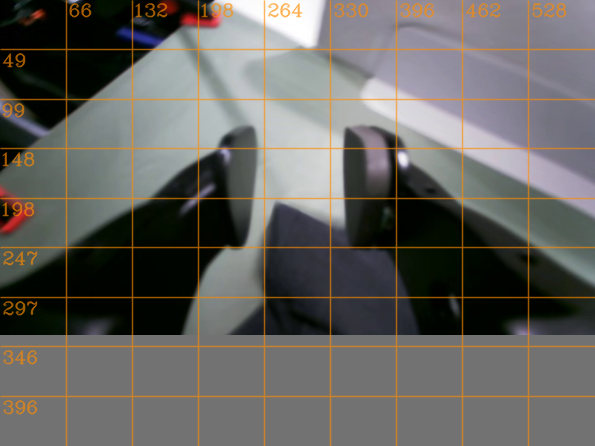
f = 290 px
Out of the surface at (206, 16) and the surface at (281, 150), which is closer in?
The surface at (281, 150) is nearer the lens.
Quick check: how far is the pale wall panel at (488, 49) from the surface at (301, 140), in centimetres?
Somewhere around 25.2 centimeters.
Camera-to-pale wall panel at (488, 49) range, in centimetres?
Around 33.9 centimeters.
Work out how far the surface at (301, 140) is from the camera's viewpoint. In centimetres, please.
The surface at (301, 140) sits about 37.0 centimeters away.
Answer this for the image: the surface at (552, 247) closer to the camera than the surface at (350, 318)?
No.
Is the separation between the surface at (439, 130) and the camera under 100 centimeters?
Yes.
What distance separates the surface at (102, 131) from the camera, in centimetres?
About 33.8 centimeters.
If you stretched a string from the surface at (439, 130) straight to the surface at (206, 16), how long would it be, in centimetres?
Estimated: 38.7 centimeters.
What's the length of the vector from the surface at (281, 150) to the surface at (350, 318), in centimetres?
Somewhere around 19.7 centimeters.
